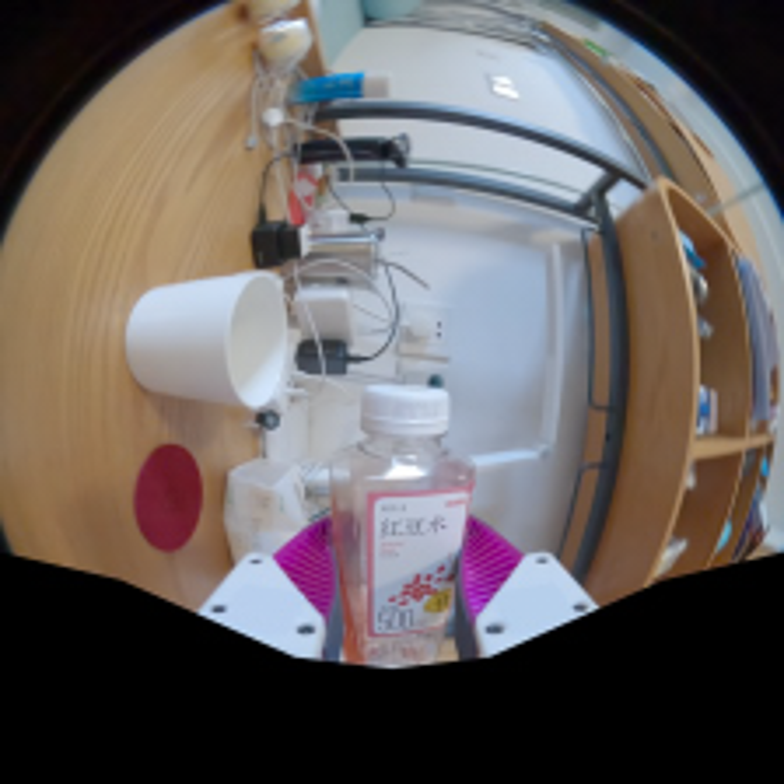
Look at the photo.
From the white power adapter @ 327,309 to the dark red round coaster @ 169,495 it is 26.9 centimetres.
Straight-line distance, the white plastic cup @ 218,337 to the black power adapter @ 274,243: 20.0 centimetres.
